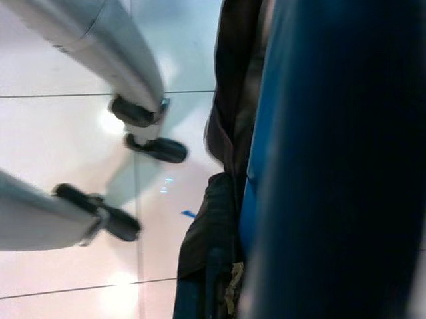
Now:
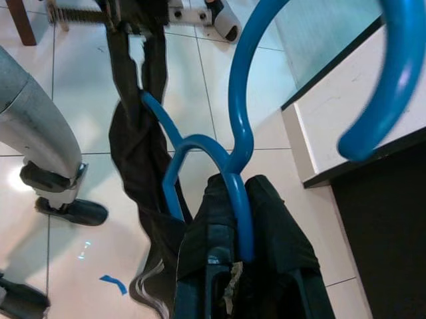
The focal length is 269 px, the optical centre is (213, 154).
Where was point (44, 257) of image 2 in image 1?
[134, 189]
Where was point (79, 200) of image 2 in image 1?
[162, 138]
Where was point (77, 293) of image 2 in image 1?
[162, 223]
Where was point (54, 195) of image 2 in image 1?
[140, 130]
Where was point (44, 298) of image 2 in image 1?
[136, 223]
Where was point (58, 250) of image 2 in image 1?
[145, 183]
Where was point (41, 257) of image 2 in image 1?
[131, 188]
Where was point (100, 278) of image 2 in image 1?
[181, 212]
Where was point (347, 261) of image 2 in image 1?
out of view
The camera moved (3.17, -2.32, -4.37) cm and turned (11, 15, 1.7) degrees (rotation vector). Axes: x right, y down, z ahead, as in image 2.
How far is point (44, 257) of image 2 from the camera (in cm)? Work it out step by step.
Match in image 1: (134, 189)
Lens distortion: small
Corrected for the turn = (134, 189) rotated by (-11, -15, -1.7) degrees = (44, 256)
Disparity in y = 256 - 257 = -1 px, too small to triangulate
Depth ≈ 65.0 cm
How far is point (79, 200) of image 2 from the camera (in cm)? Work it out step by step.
Match in image 1: (162, 138)
Lens distortion: small
Corrected for the turn = (162, 138) rotated by (-11, -15, -1.7) degrees = (83, 194)
Disparity in y = 194 - 200 = -6 px, too small to triangulate
Depth ≈ 70.0 cm
